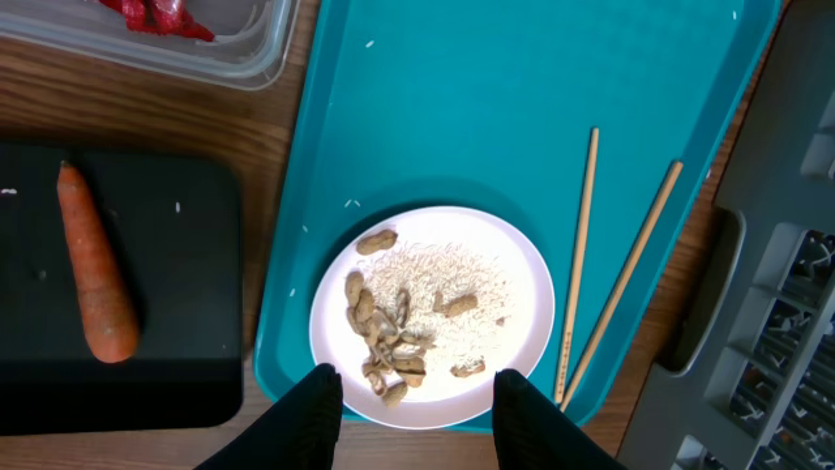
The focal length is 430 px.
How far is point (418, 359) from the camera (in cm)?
33.3
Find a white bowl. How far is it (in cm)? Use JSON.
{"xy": [433, 226], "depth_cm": 30.9}
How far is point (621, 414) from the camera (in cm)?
41.2
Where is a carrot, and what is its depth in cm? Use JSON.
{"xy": [108, 315], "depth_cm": 26.3}
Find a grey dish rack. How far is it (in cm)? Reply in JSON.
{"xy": [735, 411], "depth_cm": 32.9}
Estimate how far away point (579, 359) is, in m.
0.378
